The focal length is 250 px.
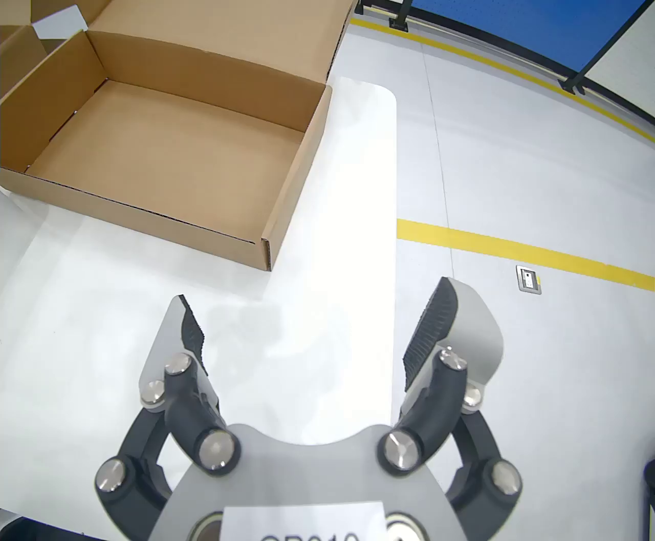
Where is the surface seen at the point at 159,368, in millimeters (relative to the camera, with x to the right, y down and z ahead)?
(-54, 35, 83)

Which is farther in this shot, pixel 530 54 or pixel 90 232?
pixel 530 54

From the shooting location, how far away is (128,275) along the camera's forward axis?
0.238m

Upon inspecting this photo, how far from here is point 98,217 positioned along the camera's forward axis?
0.806 ft

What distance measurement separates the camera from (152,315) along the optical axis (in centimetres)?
22.8

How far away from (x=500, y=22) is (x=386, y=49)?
778 mm

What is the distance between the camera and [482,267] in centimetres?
100.8

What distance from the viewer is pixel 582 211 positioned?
1.233 meters

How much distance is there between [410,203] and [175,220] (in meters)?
1.024

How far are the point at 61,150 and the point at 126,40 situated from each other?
0.509 feet

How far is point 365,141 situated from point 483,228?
1.014m

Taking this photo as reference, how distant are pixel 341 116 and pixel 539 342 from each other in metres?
1.176

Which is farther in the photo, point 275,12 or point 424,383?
point 275,12

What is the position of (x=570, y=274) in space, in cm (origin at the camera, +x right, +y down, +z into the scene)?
(119.0, 4.3, 108.2)

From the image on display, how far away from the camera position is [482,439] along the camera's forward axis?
0.072 metres

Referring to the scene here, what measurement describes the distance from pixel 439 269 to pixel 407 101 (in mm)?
968

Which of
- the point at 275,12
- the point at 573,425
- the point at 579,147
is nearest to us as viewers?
the point at 275,12

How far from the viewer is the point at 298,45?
27.5cm

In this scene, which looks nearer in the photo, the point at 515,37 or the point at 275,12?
the point at 275,12

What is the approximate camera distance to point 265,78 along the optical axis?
274 millimetres

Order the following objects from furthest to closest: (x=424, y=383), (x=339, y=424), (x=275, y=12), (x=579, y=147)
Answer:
1. (x=579, y=147)
2. (x=275, y=12)
3. (x=339, y=424)
4. (x=424, y=383)

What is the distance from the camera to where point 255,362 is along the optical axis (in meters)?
0.225

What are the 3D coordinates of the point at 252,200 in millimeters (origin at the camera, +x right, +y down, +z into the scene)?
(-77, -73, 283)
